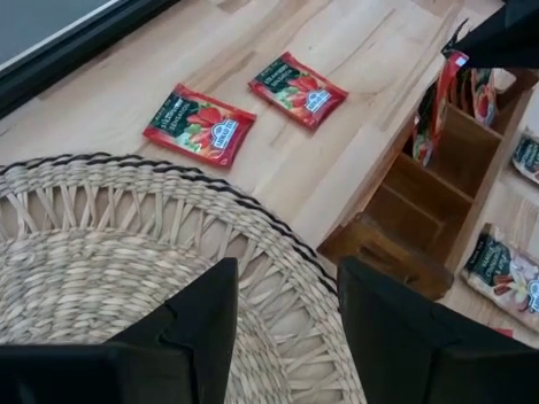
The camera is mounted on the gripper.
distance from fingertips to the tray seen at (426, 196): 21.8 centimeters
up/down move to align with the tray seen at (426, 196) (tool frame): 3.3 centimeters down
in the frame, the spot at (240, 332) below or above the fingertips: below
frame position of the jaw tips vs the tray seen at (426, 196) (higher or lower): lower
